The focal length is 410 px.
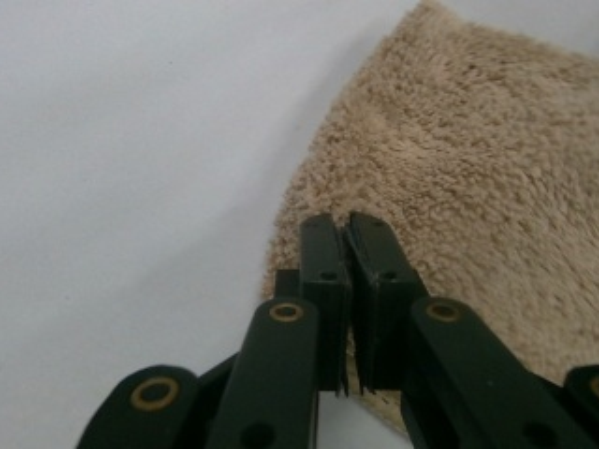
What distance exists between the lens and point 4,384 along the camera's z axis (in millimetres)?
103

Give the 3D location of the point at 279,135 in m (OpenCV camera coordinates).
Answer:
(-0.007, -0.032, 0.146)

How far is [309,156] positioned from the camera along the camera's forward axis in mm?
133

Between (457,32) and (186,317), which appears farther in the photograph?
(457,32)

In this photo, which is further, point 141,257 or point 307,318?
point 141,257

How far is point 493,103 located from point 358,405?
11.4cm

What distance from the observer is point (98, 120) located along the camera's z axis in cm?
13.6

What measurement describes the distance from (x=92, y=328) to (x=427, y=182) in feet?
0.349

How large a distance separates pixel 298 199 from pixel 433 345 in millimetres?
69

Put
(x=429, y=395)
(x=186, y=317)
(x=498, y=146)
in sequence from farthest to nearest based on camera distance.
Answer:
(x=498, y=146) → (x=186, y=317) → (x=429, y=395)

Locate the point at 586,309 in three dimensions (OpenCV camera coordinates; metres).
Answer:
(0.081, 0.024, 0.113)

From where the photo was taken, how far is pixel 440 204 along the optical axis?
12.3 centimetres

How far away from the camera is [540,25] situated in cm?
19.6

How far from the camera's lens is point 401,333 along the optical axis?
0.075m

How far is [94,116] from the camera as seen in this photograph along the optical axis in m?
0.137

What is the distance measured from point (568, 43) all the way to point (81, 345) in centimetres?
23.9

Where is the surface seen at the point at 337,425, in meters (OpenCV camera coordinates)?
(0.011, 0.056, 0.112)

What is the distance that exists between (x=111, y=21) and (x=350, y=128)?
0.336ft

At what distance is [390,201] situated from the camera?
0.394ft

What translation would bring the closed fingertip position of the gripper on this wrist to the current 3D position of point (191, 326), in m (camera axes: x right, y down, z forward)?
(-0.041, 0.022, 0.003)

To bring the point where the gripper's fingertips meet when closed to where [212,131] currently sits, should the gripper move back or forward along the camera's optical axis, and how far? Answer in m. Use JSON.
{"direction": "forward", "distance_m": 0.029}

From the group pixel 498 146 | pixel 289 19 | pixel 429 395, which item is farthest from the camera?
pixel 289 19

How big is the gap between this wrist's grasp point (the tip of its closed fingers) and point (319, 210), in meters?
0.012

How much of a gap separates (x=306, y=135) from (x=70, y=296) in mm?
92

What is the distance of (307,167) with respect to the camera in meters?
0.125

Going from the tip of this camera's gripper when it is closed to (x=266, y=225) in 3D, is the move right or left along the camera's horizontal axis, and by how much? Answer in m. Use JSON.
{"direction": "left", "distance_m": 0.020}

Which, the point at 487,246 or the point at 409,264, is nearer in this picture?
the point at 409,264
